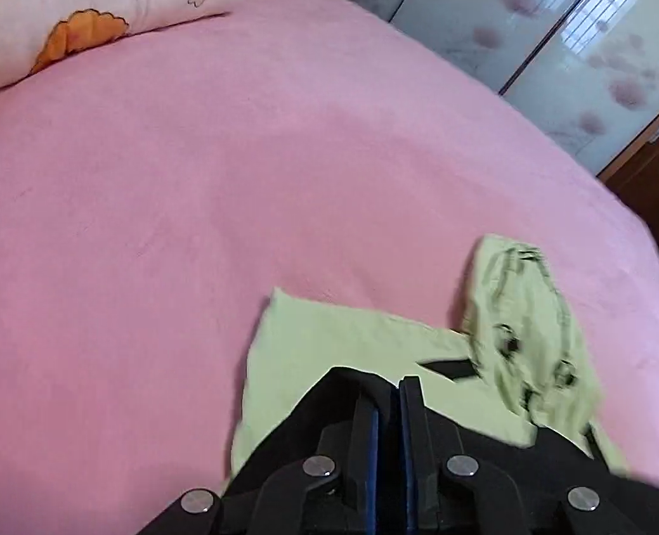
<question>How far back from the lens is point [415, 341] (cm)? Roughly is fine. Don't use digits.</question>
<answer>Thirty-six centimetres</answer>
<question>How much distance separates the camera from point [241, 502] (cm)? Roughly is fine. Don't use digits.</question>
<answer>Seven centimetres</answer>
<question>I'd like the distance from the camera to point [639, 395]. [cm] Roughly is fine. Don't use digits.</question>
<answer>Forty-nine centimetres</answer>
<question>Check if point [115, 456] is closer to camera than point [455, 333]. Answer yes or no.</question>
<answer>Yes</answer>
<question>distance from camera to point [600, 36] (cm)? Roughly is fine. Don't use digits.</question>
<answer>One hundred twenty-eight centimetres</answer>
<question>What's the straight distance from point [430, 249] over to point [115, 456] (cm)? Roughly is fine. Don't use digits.</question>
<answer>Forty-one centimetres</answer>
